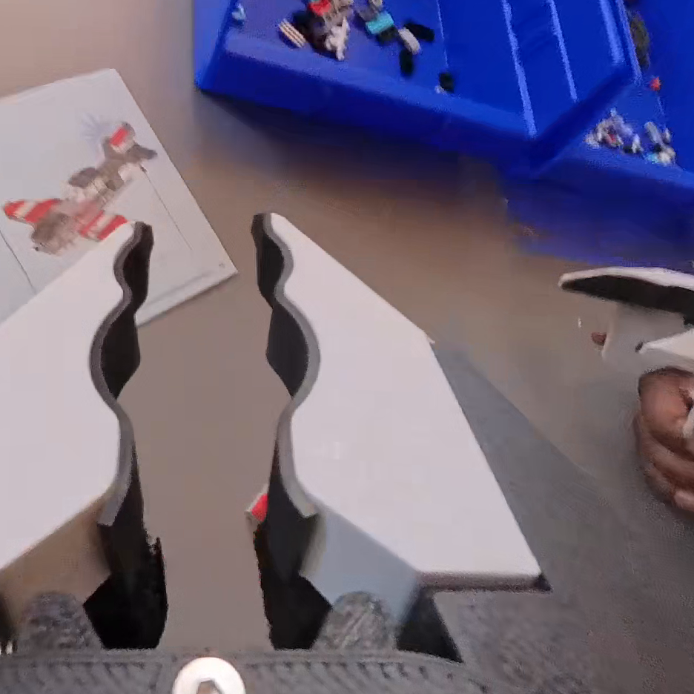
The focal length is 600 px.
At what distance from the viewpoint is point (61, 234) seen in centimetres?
24.8

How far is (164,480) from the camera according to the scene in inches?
10.04

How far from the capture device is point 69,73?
26.7cm

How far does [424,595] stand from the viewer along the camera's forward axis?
0.225 ft

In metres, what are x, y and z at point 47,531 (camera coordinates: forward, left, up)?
(0.063, 0.035, -0.021)

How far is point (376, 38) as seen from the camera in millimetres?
394

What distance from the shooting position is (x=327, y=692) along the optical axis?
0.178 ft

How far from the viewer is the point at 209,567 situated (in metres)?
0.26

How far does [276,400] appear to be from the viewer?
29.5cm

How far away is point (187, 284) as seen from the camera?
0.919ft
